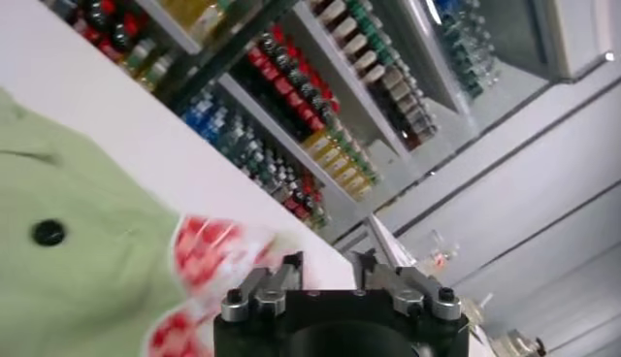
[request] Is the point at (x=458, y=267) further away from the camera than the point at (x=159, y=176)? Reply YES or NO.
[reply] YES
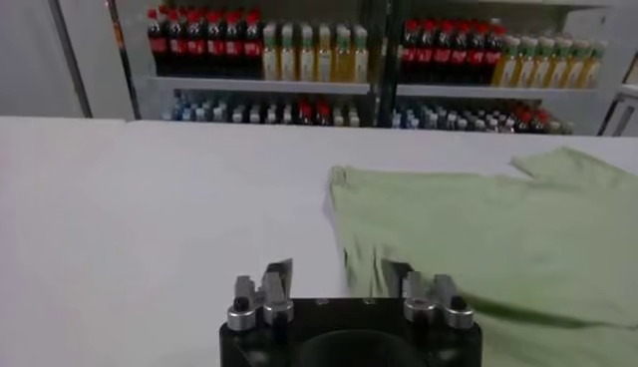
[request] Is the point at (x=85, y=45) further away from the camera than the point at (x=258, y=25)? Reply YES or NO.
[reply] YES
